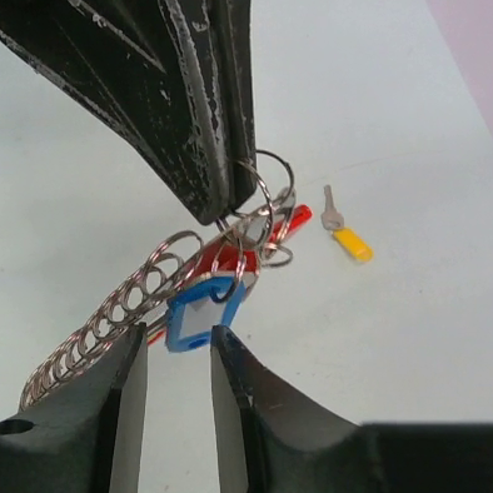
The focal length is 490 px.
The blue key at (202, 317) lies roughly 10 mm from the fingertips.
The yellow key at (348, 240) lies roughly 390 mm from the fingertips.
